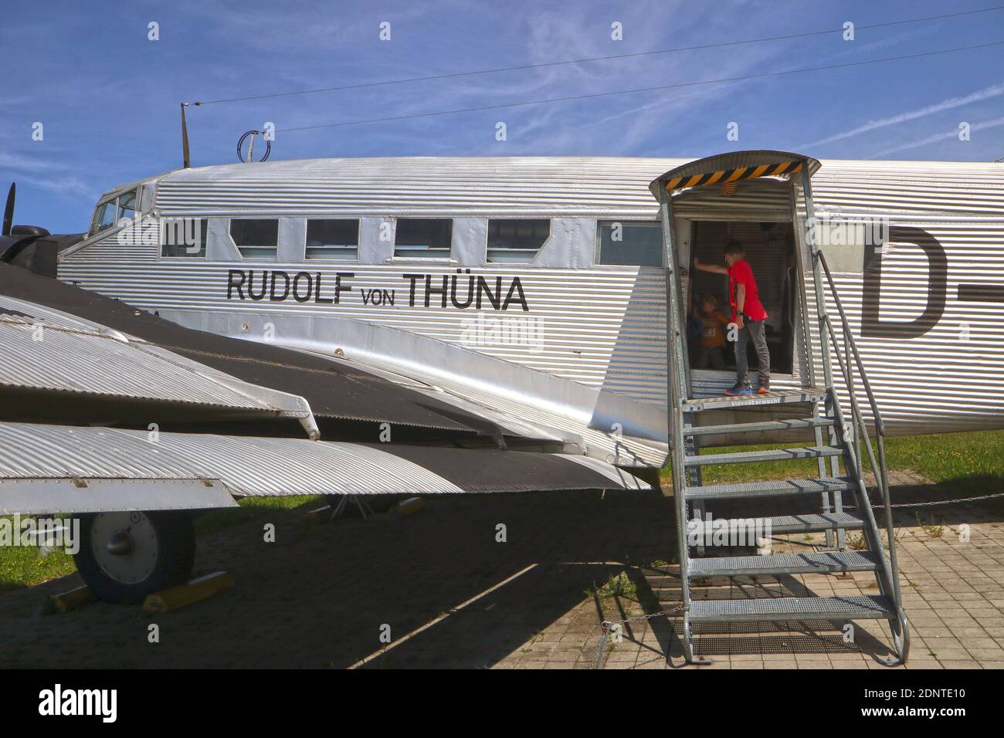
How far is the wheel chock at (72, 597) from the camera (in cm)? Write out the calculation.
Opposite edges: (49, 607), (90, 593)
Real size ≈ 36.9 cm
Size in the image = sqrt((90 - 49)^2 + (607 - 593)^2) = 43 px
Focal length ≈ 800 px
Depth = focal length * real size / size in the image = 800 * 36.9 / 43 = 686.5 cm
